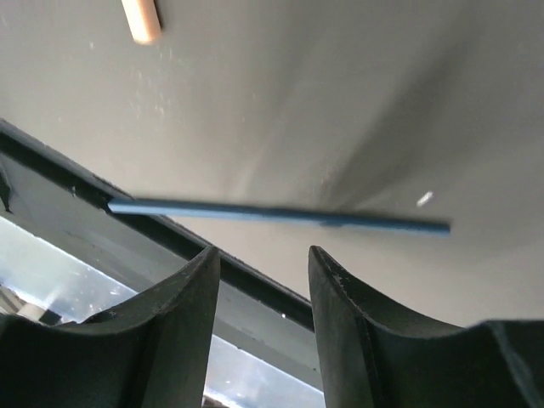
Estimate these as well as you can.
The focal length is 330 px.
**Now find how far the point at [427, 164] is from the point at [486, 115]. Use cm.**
About 2.4 centimetres apart.

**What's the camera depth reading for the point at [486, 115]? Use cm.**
That's 9.2 centimetres.

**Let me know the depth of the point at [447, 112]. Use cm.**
9.6 centimetres or so.

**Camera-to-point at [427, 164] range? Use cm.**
I'd say 11.1 centimetres.

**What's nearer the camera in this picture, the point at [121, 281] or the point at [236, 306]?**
Looks like the point at [236, 306].

